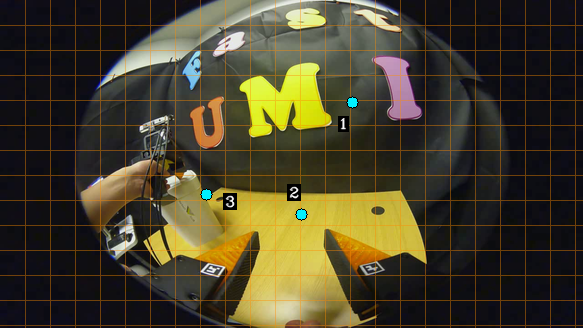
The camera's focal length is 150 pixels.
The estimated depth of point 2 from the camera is 55.2 cm.
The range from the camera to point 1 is 42.2 cm.
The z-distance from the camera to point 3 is 80.6 cm.
